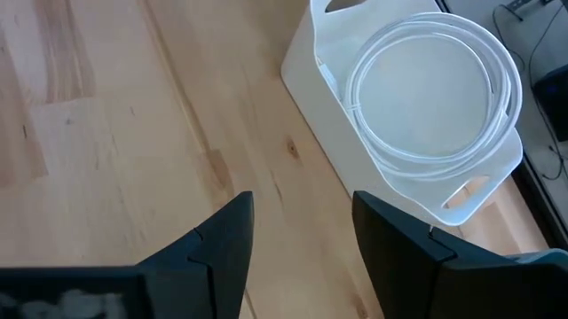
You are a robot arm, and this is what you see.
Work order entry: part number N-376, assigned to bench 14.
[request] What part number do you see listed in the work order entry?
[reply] N-376
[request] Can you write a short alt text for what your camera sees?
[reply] A robot's black gripper hovers over a wooden surface near a white bin with a coil of white tubing or cord.
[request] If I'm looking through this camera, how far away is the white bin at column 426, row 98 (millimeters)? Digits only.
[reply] 298
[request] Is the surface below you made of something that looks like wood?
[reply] Yes, it has a light wood grain with visible knots.
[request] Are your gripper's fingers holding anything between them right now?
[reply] No, there is only open space between the fingers.
